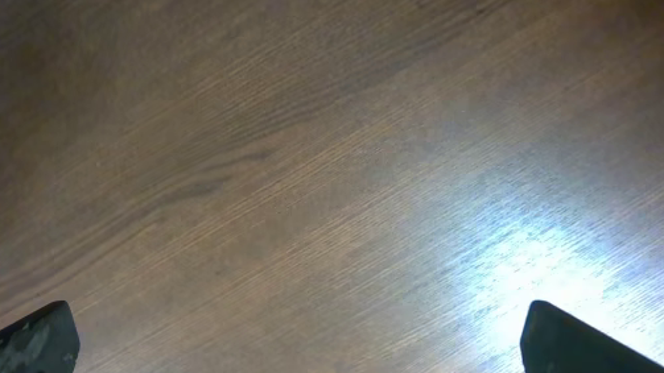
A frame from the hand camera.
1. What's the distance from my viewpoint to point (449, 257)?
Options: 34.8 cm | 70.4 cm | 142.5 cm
34.8 cm
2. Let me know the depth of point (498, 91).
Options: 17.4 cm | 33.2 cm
33.2 cm
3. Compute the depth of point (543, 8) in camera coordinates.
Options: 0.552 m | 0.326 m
0.326 m
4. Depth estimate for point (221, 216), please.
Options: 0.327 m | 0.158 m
0.327 m
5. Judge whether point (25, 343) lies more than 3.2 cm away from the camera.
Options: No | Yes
Yes
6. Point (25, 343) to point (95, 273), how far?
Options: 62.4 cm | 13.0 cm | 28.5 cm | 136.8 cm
28.5 cm
